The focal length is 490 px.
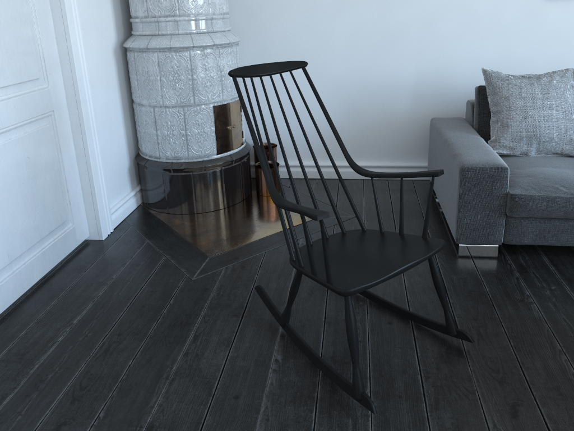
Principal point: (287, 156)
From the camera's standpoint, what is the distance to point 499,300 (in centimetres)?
209

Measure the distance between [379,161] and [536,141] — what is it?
3.71ft

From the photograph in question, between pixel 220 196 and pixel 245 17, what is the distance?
4.06 feet

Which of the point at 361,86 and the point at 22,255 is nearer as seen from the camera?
the point at 22,255

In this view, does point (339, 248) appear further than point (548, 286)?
No

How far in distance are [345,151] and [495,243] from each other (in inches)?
37.7

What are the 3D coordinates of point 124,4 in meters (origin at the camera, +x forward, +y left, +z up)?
(3.09, 1.02, 0.95)

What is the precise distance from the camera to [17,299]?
88.1 inches

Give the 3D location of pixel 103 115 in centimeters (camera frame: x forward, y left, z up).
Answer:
(284, 106, 24)

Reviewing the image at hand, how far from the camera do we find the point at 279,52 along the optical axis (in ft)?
11.2

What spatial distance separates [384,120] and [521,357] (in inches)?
76.9

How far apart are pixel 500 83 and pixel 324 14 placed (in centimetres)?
121

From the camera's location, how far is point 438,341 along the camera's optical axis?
6.11 feet

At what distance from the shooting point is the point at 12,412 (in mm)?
1605

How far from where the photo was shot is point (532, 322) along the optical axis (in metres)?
1.94

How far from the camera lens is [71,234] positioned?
262 centimetres

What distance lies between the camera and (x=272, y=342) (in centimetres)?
189

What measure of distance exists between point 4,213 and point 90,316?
577 millimetres

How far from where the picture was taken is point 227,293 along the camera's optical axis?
2.22 meters

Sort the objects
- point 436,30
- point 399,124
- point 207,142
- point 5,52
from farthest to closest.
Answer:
point 399,124, point 436,30, point 207,142, point 5,52

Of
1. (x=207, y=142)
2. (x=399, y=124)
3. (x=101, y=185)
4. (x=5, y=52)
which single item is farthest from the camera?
(x=399, y=124)

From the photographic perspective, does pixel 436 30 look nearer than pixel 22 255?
No

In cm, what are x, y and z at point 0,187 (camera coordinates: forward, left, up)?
(209, 121, -13)
